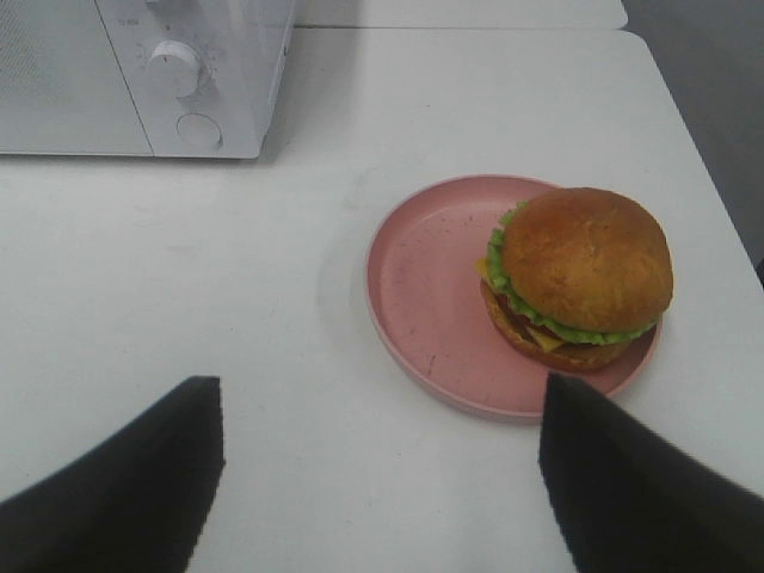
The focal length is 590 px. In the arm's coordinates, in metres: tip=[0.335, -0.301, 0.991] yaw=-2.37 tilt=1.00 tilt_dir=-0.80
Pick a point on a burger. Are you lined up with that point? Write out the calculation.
Burger: pixel (578, 277)
Spot straight below the gripper: below the picture
Offset right in the picture ≈ 0.117 m
Offset up in the picture ≈ 0.151 m
Picture right, in the arm's axes = (cos(yaw), sin(yaw)) = (cos(-2.37), sin(-2.37)) = (-0.717, -0.697)
Picture up, in the arm's axes = (-sin(yaw), cos(yaw)) = (0.697, -0.717)
Move = offset right × picture right + offset up × picture up = 0.117 × (-0.717, -0.697) + 0.151 × (0.697, -0.717) = (0.021, -0.190) m
New position = tip + move = (0.335, -0.301) + (0.021, -0.190) = (0.356, -0.491) m
Distance to move = √(0.021² + (-0.190)²) = 0.191 m
Lined up (within 0.02 m)? 0.191 ≥ 0.02, so no
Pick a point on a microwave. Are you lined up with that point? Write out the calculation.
Microwave: pixel (232, 53)
Spot straight below the gripper: below the picture
Offset right in the picture ≈ -0.104 m
Offset up in the picture ≈ 0.346 m
Picture right, in the arm's axes = (cos(yaw), sin(yaw)) = (cos(-2.37), sin(-2.37)) = (-0.717, -0.697)
Picture up, in the arm's axes = (-sin(yaw), cos(yaw)) = (0.697, -0.717)
Move = offset right × picture right + offset up × picture up = -0.104 × (-0.717, -0.697) + 0.346 × (0.697, -0.717) = (0.316, -0.176) m
New position = tip + move = (0.335, -0.301) + (0.316, -0.176) = (0.651, -0.477) m
Distance to move = √(0.316² + (-0.176)²) = 0.362 m
Lined up (within 0.02 m)? 0.362 ≥ 0.02, so no
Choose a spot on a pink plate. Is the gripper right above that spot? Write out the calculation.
Pink plate: pixel (419, 293)
Spot straight below the gripper: below the picture
Offset right in the picture ≈ 0.035 m
Offset up in the picture ≈ 0.201 m
Picture right, in the arm's axes = (cos(yaw), sin(yaw)) = (cos(-2.37), sin(-2.37)) = (-0.717, -0.697)
Picture up, in the arm's axes = (-sin(yaw), cos(yaw)) = (0.697, -0.717)
Move = offset right × picture right + offset up × picture up = 0.035 × (-0.717, -0.697) + 0.201 × (0.697, -0.717) = (0.115, -0.169) m
New position = tip + move = (0.335, -0.301) + (0.115, -0.169) = (0.450, -0.470) m
Distance to move = √(0.115² + (-0.169)²) = 0.204 m
Lined up (within 0.02 m)? 0.204 ≥ 0.02, so no
